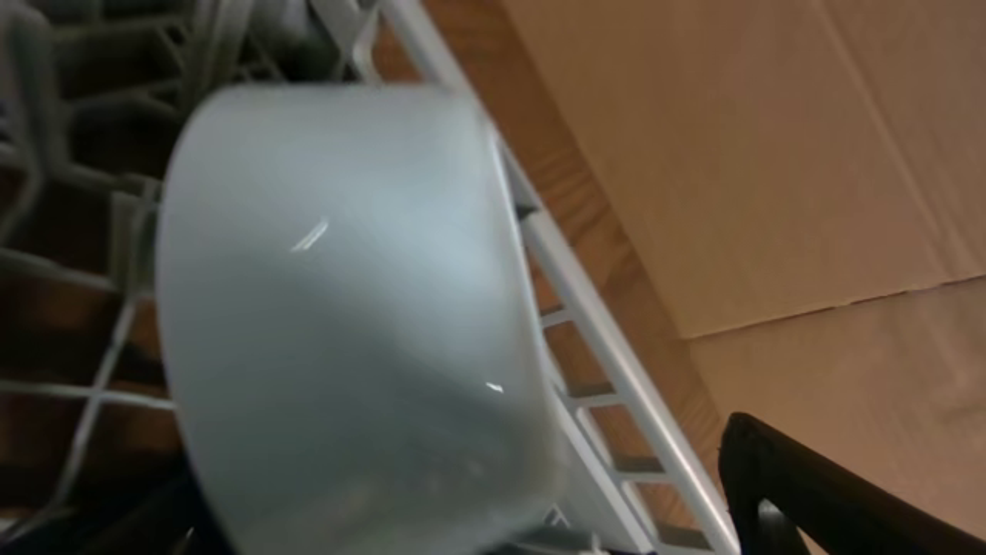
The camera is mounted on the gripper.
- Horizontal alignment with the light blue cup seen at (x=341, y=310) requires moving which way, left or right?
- Left, judging by the image.
